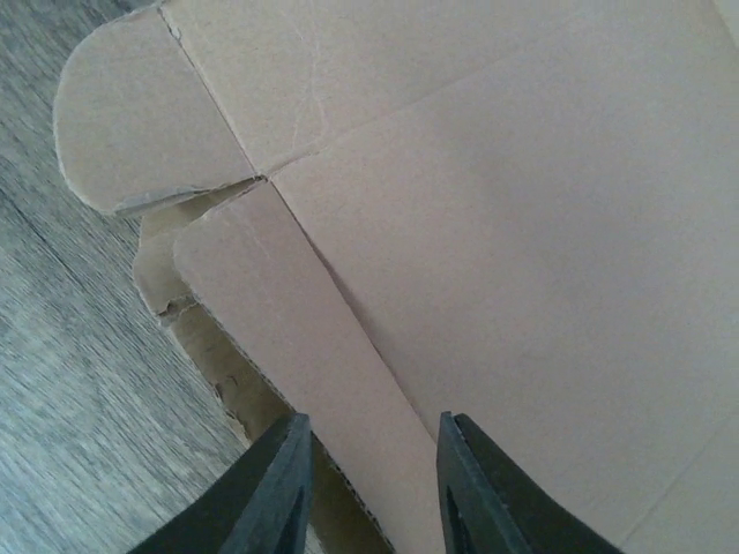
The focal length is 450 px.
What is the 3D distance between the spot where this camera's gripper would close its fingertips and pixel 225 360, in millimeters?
41

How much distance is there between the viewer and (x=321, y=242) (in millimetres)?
147

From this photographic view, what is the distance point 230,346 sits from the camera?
4.45 inches

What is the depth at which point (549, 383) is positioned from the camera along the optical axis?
0.17 meters

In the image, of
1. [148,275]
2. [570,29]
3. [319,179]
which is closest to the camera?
[148,275]

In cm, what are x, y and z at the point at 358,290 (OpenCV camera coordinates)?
(-0.3, 0.4, 15.0)

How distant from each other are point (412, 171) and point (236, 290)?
78 mm

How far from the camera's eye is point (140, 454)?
12.8 cm

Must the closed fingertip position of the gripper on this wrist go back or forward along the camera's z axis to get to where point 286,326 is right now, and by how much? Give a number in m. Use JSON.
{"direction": "forward", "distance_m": 0.033}

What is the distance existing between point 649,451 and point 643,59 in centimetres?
17.8

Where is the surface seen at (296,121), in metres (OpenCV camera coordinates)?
(-0.024, -0.051, 0.149)

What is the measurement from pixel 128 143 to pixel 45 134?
36 millimetres

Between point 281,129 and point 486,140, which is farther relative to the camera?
point 486,140

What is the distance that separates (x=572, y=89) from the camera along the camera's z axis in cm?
19.3

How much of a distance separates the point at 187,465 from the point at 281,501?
8.0 centimetres

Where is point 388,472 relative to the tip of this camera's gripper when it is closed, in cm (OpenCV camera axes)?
(0.5, 2.5, 4.1)

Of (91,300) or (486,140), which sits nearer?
(91,300)

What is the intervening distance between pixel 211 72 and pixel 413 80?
7.1 centimetres

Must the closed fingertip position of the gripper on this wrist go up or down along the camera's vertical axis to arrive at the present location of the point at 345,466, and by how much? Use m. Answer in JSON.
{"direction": "down", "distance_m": 0.019}

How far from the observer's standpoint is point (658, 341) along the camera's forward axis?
192 mm

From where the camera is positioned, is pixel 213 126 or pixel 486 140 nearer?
pixel 213 126

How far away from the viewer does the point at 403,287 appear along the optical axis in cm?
15.5

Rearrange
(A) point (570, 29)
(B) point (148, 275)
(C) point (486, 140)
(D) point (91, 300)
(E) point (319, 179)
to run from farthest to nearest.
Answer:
1. (A) point (570, 29)
2. (C) point (486, 140)
3. (E) point (319, 179)
4. (D) point (91, 300)
5. (B) point (148, 275)

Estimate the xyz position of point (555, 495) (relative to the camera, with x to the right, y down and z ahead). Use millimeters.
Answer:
(70, 82, 166)

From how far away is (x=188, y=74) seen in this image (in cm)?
13.7

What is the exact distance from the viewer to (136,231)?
0.14 m
